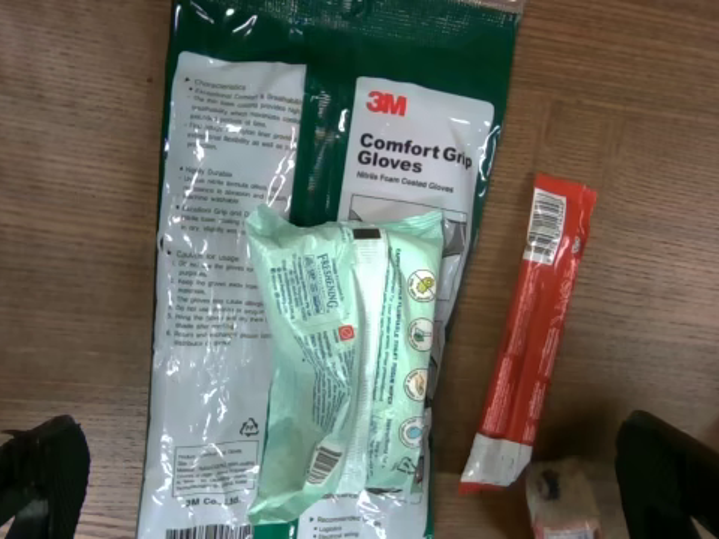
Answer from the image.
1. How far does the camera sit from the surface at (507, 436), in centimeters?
The surface at (507, 436) is at a depth of 22.2 cm.
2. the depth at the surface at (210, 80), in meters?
In camera coordinates, the surface at (210, 80) has a depth of 0.189 m.
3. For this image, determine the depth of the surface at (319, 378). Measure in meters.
The range from the camera to the surface at (319, 378) is 0.182 m.
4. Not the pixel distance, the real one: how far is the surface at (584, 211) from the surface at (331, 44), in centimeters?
The distance of the surface at (584, 211) from the surface at (331, 44) is about 13.6 cm.
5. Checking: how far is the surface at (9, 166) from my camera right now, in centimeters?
The range from the camera to the surface at (9, 166) is 19.9 cm.
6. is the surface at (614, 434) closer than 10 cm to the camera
no
